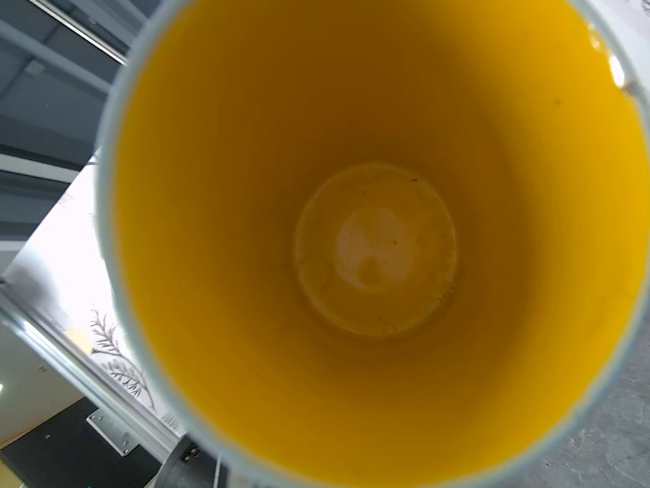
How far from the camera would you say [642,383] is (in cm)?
37.6

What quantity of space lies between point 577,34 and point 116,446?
3.351ft

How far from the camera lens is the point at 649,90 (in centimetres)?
50.1

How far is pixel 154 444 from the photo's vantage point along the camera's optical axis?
0.737 m

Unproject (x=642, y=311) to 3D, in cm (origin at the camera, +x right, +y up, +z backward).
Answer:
(4.6, -0.9, -4.2)

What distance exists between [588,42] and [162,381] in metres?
0.080

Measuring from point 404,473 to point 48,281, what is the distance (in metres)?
0.940

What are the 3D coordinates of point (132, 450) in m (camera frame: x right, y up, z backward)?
(-0.405, -0.419, -0.848)

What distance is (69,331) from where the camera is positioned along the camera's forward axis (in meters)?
0.798

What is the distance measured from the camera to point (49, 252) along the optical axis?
2.648 ft

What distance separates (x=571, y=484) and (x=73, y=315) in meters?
0.913

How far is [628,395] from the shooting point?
0.386m

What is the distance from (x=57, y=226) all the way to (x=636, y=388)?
1043 millimetres

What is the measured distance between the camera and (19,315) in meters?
0.788

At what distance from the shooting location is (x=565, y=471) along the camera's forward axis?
411 mm

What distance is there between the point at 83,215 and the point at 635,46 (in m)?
1.067

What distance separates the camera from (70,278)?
0.798 meters

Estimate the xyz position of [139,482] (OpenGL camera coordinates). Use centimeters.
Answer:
(-37.5, -46.5, -81.6)
